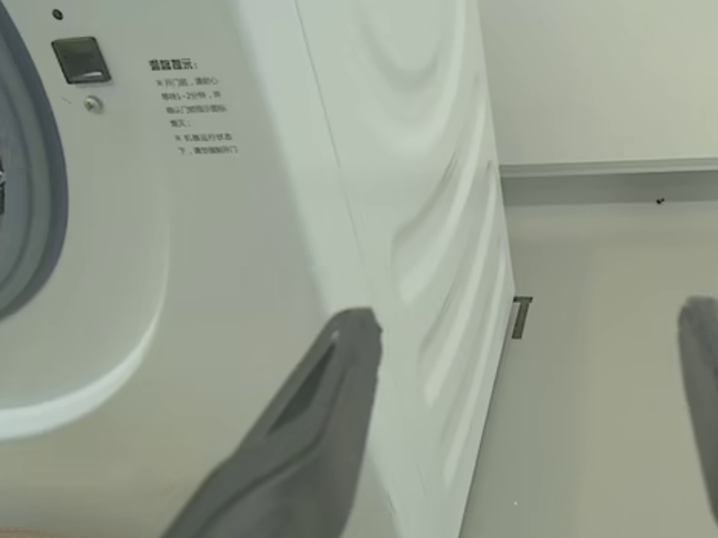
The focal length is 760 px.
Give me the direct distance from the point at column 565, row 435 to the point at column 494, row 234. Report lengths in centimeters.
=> roughly 21.2 centimeters
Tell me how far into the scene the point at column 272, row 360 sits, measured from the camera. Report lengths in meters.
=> It's about 0.445 meters away.
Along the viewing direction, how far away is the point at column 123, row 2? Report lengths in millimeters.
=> 340 millimeters, roughly.
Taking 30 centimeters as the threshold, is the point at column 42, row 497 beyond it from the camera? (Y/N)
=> Y
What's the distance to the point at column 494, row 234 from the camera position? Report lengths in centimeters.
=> Maybe 77.9 centimeters.
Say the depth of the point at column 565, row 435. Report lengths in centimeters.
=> It's 73.0 centimeters away.
